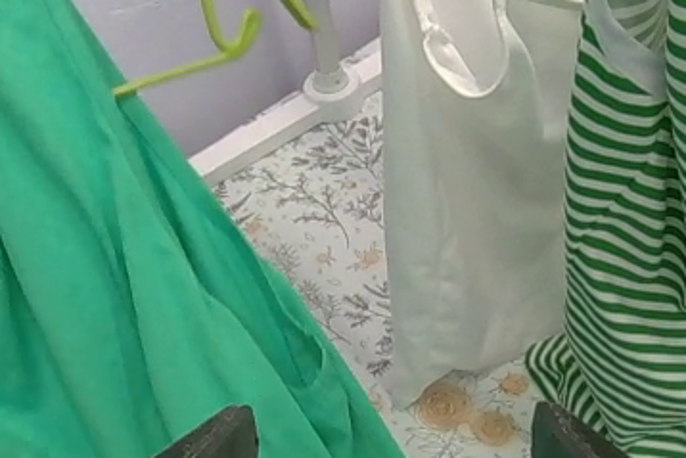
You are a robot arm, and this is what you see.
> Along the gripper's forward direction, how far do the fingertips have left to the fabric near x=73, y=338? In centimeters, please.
13.9cm
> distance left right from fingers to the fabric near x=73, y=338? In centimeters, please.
Left 15.1cm
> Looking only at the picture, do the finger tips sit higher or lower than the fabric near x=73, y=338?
Lower
